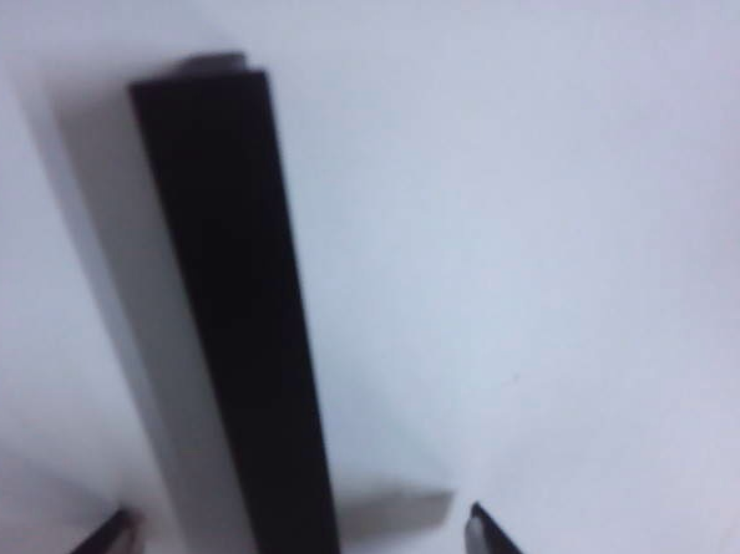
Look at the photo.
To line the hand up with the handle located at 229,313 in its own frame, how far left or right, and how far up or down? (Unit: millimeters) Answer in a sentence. To center the handle located at 229,313 on the tool axis, the gripper moves 9 millimeters left and 37 millimeters up.
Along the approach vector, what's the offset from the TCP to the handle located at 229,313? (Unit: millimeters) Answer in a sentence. Projected onto the approach axis, the distance from the fingertips to the handle located at 229,313 comes to 8 millimeters.
